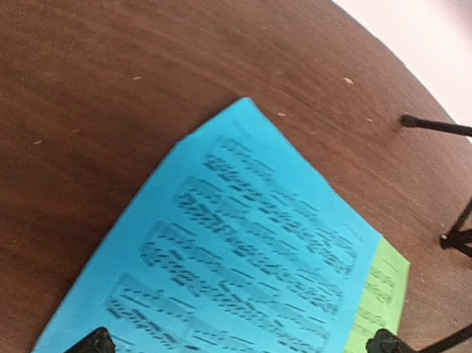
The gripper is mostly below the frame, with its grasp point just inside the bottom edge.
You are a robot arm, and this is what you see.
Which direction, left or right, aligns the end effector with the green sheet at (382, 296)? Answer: right
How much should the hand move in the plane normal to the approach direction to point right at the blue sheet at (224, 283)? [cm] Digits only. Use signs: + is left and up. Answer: [1.2, -5.0]
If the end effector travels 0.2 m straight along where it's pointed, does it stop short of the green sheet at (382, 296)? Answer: no
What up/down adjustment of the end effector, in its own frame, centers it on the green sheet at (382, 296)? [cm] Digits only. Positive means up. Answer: -12.2
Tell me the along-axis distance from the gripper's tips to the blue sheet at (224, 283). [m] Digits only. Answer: 0.092
